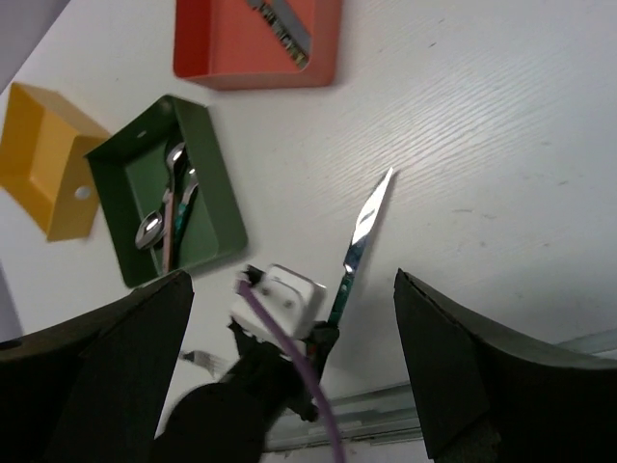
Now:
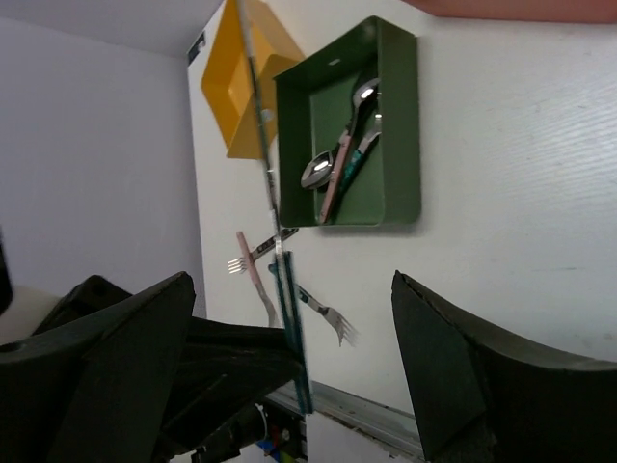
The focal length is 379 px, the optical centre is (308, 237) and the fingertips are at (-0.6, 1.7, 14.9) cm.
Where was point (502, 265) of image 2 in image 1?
[316, 257]
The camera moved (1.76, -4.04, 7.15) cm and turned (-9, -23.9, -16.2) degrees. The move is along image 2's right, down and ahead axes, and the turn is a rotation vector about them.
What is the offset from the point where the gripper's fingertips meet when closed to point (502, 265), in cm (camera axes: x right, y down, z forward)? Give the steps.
In image 1: (316, 257)
Lens distortion: small
Corrected for the turn = (316, 257) rotated by (9, 23.9, 16.2) degrees = (486, 222)
Shift in y = 222 - 265 = -43 px
Pixels from centre = 222 - 237 = -15 px
Depth = (focal length * move down - pixels from centre * move ahead) / shift = (379 * (-4.04) - (-15) * 7.15) / (-43) = (-1531.16 - (-107.25)) / (-43) = -1423.91 / (-43) = 33.1 cm
Right of the camera ~ 17.2 cm
Down from the camera ~ 2.5 cm
Offset = (right, down, depth) - fingertips = (17.2, 2.5, 33.1) - (-0.6, 1.7, 14.9) = (17.8, 0.8, 18.2) cm
Would closing now pinch that exact spot? no
